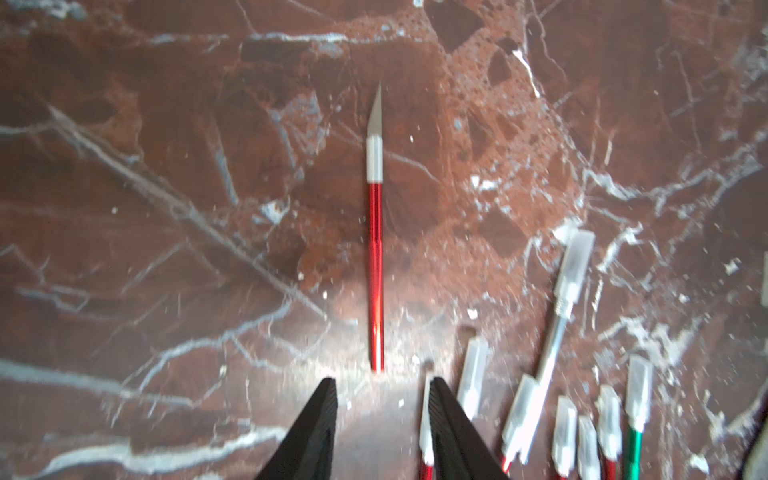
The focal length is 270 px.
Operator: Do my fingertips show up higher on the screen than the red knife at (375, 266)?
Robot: no
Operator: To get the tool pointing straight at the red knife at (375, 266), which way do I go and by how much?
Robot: 0.3 centimetres to the left, 1.3 centimetres up
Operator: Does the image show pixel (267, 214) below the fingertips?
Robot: no
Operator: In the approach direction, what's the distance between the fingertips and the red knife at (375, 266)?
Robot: 5.6 centimetres
